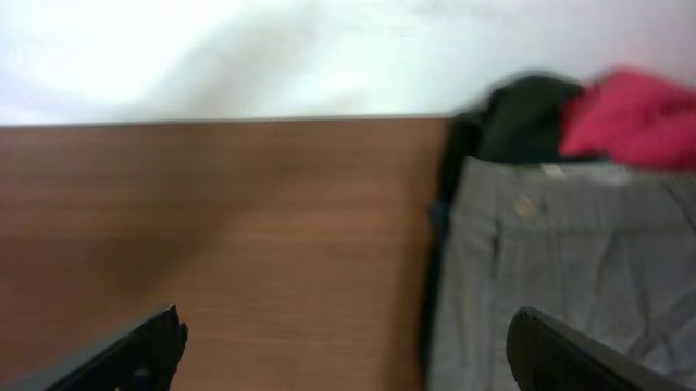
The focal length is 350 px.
To bring the fingertips to the bright red garment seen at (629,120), the gripper must move 254 mm to the right, 2 mm up and 244 mm forward.
